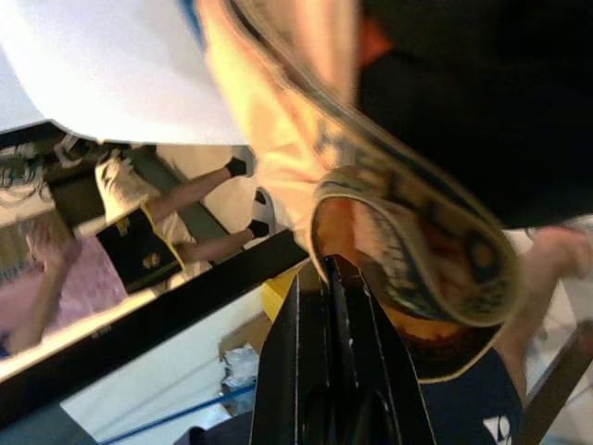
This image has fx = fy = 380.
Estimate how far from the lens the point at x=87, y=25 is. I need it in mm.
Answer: about 296 millimetres
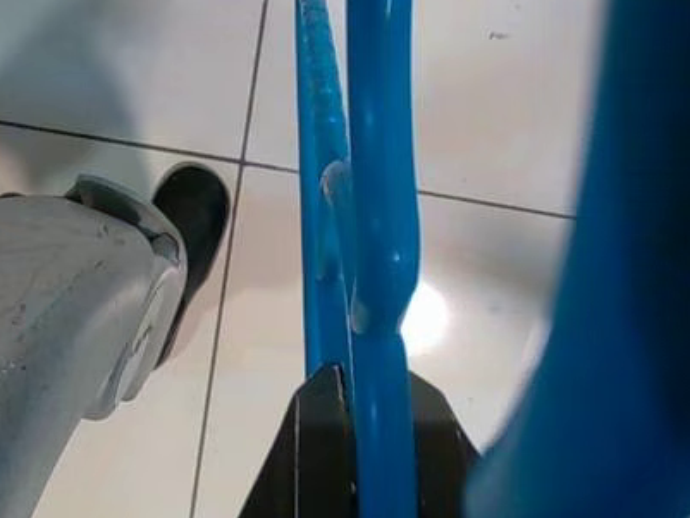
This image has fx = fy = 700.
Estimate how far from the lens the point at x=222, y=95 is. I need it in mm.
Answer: about 615 millimetres
